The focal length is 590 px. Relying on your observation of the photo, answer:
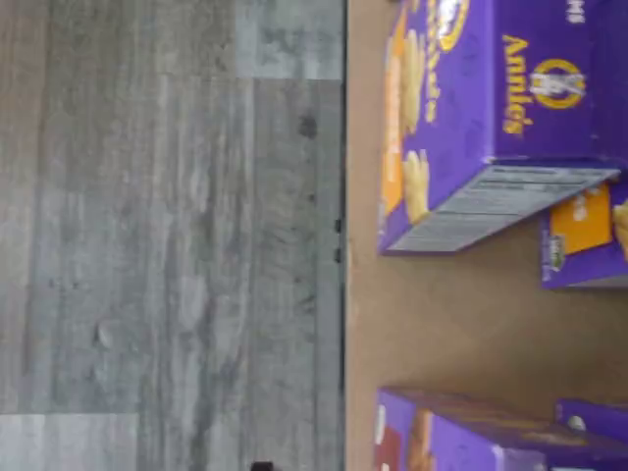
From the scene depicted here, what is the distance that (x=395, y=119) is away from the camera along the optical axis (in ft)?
1.026

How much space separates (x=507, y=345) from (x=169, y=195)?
0.258 m

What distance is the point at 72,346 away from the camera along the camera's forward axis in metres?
0.415

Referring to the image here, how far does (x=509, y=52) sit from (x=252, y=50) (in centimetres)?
31.5

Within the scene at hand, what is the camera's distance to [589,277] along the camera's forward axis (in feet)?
1.034

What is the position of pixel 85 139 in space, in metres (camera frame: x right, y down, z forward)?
(-0.174, -0.078, 0.439)

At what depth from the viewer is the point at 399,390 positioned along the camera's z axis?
0.341 metres

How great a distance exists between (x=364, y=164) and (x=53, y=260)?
0.759ft

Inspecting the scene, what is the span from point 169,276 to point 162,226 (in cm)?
3.7

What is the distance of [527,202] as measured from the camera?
0.225 meters

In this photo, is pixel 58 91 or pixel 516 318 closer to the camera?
pixel 516 318

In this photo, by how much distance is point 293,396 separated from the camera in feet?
1.385

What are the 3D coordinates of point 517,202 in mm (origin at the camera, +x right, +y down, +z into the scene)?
(74, -17, 225)

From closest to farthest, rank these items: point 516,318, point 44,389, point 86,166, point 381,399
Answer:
point 381,399 < point 516,318 < point 44,389 < point 86,166

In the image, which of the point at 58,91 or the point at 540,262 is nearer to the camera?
the point at 540,262

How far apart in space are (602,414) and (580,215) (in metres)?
0.105

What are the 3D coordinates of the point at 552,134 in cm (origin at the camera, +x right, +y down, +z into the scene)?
(6.8, -3.3, 17.6)

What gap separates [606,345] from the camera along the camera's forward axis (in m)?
0.370

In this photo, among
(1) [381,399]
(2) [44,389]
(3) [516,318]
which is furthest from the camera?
(2) [44,389]

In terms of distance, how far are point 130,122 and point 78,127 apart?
0.125 feet

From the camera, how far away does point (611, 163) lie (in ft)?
0.585

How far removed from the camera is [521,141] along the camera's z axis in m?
0.176

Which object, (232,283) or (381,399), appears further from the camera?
(232,283)
